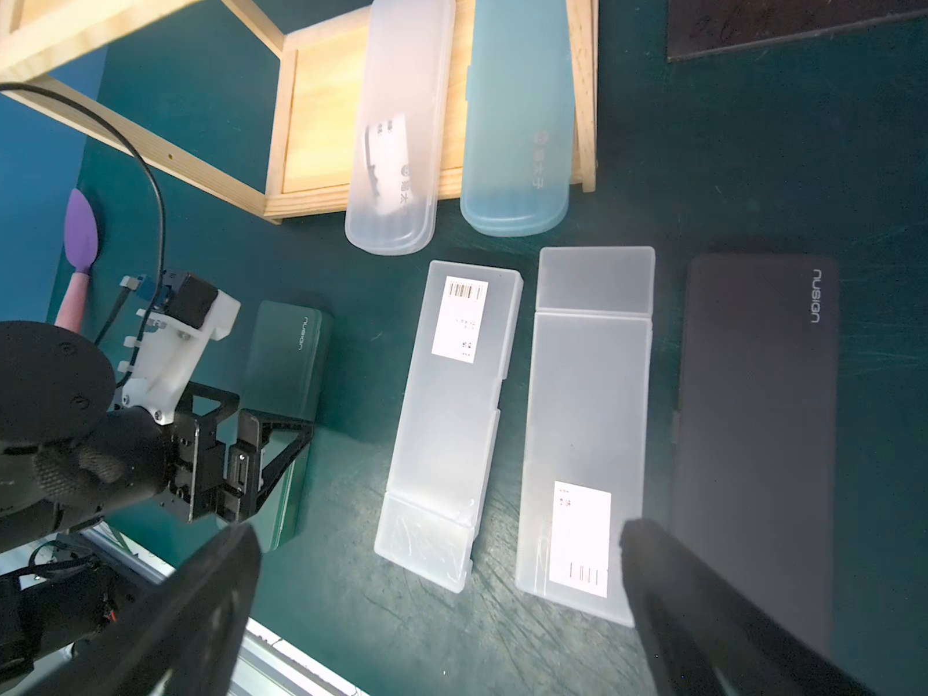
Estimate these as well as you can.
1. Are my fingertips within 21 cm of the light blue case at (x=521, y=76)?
No
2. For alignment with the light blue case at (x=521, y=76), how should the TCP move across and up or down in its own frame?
Right 6.3 cm, up 11.7 cm
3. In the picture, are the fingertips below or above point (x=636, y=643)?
Above
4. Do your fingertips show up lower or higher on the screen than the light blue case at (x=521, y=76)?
Lower
